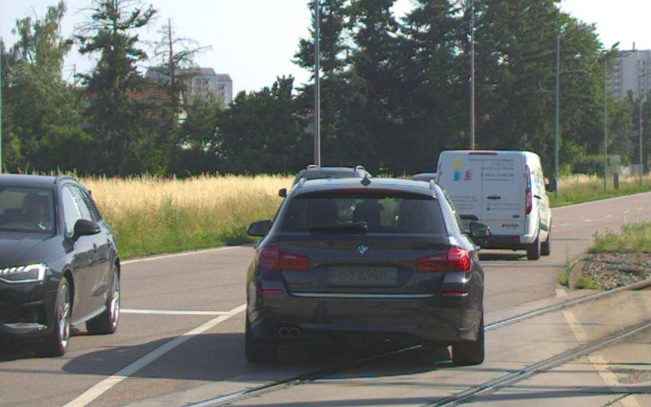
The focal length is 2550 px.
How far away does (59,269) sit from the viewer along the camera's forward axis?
20.5m

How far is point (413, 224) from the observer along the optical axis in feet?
61.3

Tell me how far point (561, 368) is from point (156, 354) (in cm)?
325

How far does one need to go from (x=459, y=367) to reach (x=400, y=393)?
7.75 ft

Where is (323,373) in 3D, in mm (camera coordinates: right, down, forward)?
(-17, 1263, 19137)

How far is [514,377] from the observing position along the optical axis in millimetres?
18699

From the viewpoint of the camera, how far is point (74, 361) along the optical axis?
64.1 ft

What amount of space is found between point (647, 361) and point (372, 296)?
109 inches

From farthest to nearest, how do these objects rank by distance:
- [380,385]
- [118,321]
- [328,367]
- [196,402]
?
1. [118,321]
2. [328,367]
3. [380,385]
4. [196,402]

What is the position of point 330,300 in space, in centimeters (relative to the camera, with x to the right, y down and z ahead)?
(3, 70, 1859)

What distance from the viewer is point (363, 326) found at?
18.5m

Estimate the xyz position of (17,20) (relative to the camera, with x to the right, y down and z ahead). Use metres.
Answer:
(-4.43, -2.61, 36.71)

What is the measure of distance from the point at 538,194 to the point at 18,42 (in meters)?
11.9

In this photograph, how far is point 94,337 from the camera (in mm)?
20834

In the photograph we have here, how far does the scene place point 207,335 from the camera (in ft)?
73.7

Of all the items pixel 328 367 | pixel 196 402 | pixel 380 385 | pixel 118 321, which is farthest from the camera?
pixel 118 321

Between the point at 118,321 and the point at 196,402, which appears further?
the point at 118,321

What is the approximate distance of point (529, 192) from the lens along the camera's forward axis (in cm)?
4511

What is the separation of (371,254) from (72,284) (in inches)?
117

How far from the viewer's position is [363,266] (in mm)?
18612

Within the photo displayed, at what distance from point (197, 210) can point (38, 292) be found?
33786 mm

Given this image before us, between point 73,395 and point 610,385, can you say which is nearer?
point 73,395

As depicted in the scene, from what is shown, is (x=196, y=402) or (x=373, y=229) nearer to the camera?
(x=196, y=402)
